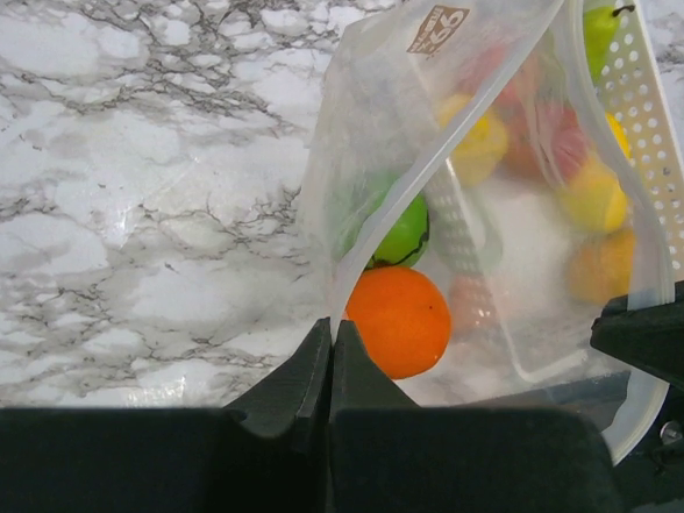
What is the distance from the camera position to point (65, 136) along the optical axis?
14.59 inches

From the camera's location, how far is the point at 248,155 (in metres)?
0.397

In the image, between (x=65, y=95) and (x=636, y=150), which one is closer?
(x=65, y=95)

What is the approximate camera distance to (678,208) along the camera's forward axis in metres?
0.394

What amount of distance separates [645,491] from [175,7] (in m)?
0.668

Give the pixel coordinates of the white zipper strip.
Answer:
(383,219)

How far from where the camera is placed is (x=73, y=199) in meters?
0.372

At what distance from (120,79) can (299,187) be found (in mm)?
167

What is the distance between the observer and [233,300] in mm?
396

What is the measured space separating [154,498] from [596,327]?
0.526ft

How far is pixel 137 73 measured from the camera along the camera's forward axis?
1.246ft

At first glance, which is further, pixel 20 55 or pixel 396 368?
pixel 20 55

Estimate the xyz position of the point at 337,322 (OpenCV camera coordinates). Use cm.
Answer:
(-0.1, 1.9, 12.9)

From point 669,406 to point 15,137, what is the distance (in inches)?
26.53

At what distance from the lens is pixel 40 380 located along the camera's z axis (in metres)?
0.369

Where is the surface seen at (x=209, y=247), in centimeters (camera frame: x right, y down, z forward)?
(-11.2, -0.8, 39.2)

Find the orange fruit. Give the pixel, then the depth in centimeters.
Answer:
[399, 321], 26.0 centimeters

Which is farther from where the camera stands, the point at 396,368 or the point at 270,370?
the point at 270,370

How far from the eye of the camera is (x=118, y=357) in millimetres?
380
